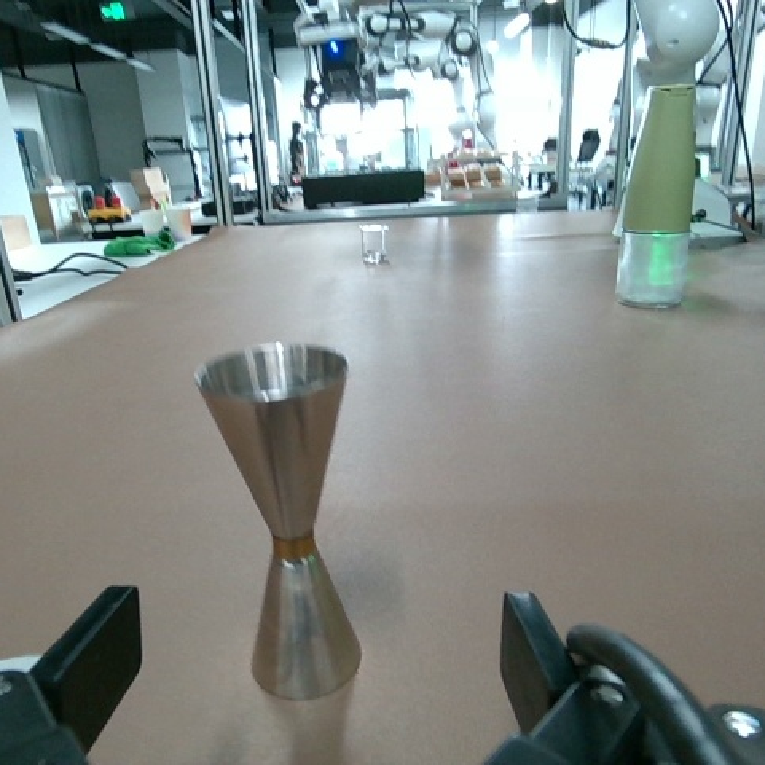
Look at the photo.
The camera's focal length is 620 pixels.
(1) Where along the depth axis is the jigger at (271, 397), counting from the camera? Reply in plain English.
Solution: The distance from the camera to the jigger at (271, 397) is 175 mm.
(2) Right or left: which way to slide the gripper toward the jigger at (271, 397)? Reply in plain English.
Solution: To reach the jigger at (271, 397), the hand has to go left.
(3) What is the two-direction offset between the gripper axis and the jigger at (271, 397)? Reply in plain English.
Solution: To line the gripper up with the jigger at (271, 397) in its own frame, it should move 15 mm to the left and 59 mm up.
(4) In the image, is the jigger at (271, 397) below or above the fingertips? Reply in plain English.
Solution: The jigger at (271, 397) appears above the fingertips in the image.
